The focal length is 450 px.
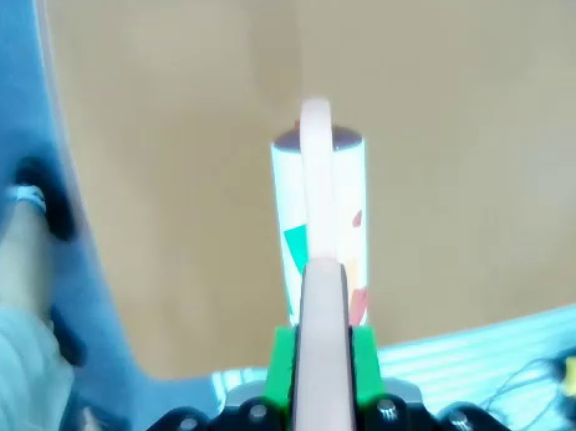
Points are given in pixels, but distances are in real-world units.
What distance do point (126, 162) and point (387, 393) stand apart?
381mm

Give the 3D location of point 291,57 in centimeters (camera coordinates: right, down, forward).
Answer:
(0.2, -14.7, 40.5)

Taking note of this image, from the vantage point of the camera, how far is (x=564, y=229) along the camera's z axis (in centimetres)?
49.7

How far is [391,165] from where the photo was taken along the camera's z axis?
1.478 ft

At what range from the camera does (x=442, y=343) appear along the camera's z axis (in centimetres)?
64.7

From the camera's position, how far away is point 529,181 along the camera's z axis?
1.539 feet

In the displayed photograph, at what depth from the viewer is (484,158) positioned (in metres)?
0.455

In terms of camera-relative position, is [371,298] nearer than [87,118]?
No

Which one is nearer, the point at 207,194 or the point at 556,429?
the point at 207,194

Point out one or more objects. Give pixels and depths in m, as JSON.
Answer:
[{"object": "roller", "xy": [320, 214], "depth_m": 0.159}, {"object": "table", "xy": [482, 114], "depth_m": 0.437}]

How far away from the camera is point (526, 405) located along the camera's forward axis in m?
0.742

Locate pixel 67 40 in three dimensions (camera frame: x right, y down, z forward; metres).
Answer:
(-0.213, -0.169, 0.378)

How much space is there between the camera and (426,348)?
645 mm

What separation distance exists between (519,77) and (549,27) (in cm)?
7.1

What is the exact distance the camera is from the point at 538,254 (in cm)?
50.6

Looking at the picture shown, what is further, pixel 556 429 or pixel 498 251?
pixel 556 429

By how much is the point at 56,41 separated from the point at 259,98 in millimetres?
211

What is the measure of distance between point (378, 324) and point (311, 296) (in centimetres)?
40.3
